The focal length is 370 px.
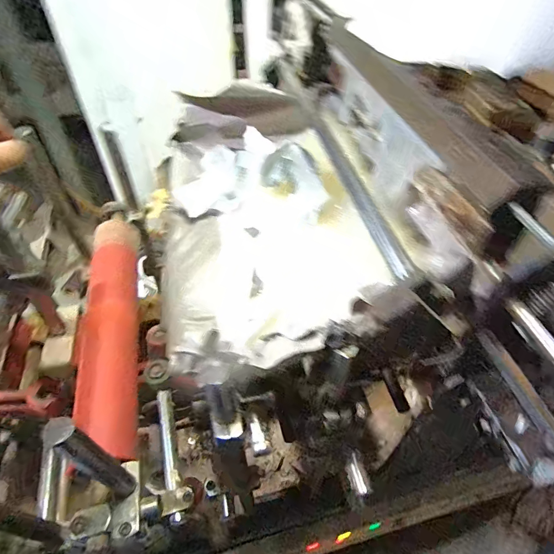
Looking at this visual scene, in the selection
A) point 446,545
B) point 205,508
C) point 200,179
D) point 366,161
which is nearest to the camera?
point 366,161

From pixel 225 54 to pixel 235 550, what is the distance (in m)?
2.17

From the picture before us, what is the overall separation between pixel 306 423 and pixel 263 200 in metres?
0.33

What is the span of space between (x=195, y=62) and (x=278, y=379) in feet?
6.61

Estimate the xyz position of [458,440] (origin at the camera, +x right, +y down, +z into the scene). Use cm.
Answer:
(43.8, 39.5, 85.2)

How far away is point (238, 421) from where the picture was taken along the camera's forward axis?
40.5cm

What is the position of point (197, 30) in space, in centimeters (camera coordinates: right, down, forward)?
(-38.8, -122.2, 193.6)

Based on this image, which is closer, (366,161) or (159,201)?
(366,161)

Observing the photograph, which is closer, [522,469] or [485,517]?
[522,469]

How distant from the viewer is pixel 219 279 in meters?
0.48

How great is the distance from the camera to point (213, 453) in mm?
887

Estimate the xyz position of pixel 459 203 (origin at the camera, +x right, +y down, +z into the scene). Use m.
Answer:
(0.170, -0.068, 0.338)

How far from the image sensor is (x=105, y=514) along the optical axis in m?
0.45

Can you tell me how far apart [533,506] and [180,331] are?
140.6 cm

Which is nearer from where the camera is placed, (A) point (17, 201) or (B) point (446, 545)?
(A) point (17, 201)

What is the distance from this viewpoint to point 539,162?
31.4cm

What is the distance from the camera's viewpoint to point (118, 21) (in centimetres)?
172.5

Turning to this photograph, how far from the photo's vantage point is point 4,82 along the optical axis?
2.25 m

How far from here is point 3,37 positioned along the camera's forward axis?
2.15m

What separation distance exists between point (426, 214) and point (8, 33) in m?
2.67

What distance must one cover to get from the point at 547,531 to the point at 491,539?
17.8cm

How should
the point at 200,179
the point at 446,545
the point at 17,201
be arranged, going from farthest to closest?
the point at 446,545 → the point at 17,201 → the point at 200,179

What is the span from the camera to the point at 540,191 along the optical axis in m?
0.29
